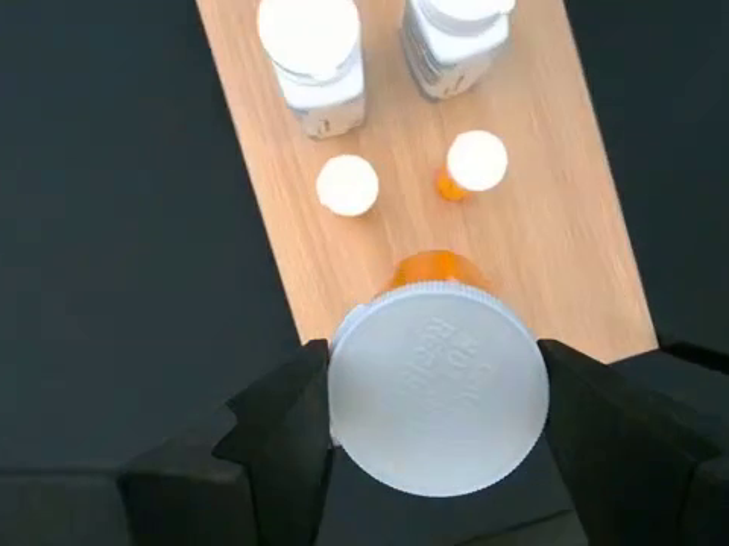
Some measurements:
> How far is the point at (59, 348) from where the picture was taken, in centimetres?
approx. 32.9 cm
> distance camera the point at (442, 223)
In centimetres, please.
approx. 28.1 cm
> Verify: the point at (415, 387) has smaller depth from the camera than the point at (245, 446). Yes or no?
no
